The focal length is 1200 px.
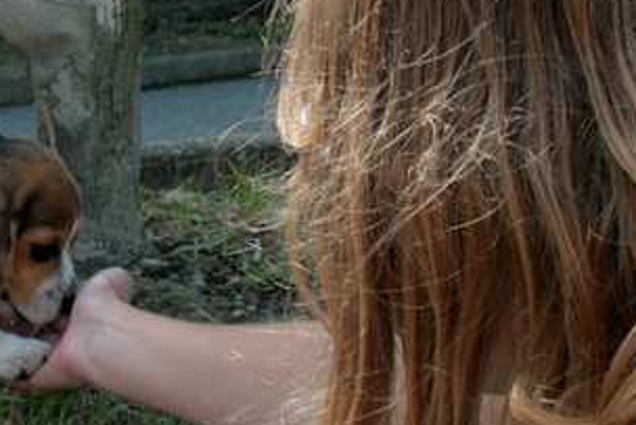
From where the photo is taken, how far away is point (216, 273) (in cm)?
382

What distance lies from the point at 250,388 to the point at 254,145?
2.54m

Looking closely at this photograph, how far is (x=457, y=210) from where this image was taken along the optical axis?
1.59 m

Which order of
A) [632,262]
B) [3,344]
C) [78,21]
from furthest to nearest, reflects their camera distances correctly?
1. [78,21]
2. [3,344]
3. [632,262]

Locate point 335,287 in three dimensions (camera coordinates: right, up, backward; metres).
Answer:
(0.02, -0.11, -1.74)

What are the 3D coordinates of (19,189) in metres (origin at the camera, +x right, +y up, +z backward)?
(-0.73, 0.06, -2.91)

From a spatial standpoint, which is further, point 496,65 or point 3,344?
point 3,344

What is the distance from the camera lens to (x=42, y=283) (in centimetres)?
293

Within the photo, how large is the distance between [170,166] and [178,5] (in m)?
5.71

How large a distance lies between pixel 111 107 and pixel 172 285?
1.87 feet

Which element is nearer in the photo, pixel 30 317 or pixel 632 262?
pixel 632 262

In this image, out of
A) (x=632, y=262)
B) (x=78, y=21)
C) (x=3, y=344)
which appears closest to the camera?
(x=632, y=262)

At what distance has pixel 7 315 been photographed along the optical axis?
3.04m

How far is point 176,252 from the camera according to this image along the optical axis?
3900 millimetres

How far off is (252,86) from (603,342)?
23.8 ft

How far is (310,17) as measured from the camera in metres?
1.78

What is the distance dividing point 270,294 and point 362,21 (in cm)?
216

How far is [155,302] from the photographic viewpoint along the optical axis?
3.53 meters

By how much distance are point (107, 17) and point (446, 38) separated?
206 centimetres

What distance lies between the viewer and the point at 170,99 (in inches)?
331

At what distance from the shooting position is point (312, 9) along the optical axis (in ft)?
5.86

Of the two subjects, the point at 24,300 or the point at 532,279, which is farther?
the point at 24,300

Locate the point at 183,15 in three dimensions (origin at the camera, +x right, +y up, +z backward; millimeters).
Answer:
(-1138, 1658, -10099)
